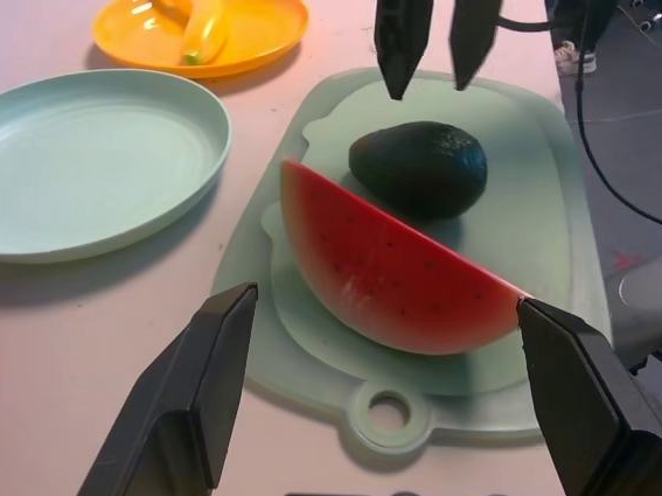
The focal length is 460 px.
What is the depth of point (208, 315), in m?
0.102
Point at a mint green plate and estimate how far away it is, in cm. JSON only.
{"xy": [93, 160], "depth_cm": 31.1}
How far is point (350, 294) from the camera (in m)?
0.210
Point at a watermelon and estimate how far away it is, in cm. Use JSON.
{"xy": [394, 285], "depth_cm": 19.6}
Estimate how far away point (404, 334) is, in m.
0.201
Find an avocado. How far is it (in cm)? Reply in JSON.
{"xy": [423, 168], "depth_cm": 25.0}
